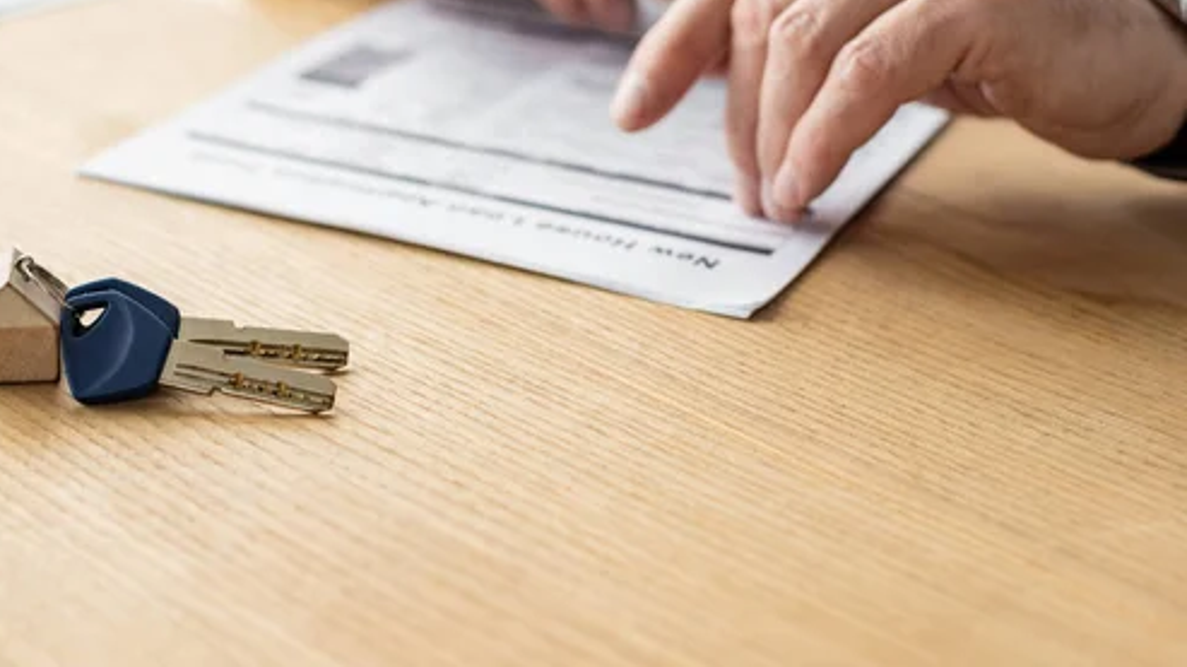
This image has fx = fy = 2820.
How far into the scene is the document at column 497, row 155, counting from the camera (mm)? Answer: 825 mm
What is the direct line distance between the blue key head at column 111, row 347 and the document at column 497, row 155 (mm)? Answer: 179 mm
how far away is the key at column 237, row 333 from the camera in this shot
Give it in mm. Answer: 698 mm
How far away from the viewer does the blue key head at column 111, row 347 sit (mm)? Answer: 681 mm
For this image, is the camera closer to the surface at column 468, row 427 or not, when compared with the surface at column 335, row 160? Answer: Yes
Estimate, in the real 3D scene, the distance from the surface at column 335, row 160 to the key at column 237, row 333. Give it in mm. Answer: 130 mm
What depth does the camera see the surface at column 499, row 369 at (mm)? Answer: 701 mm
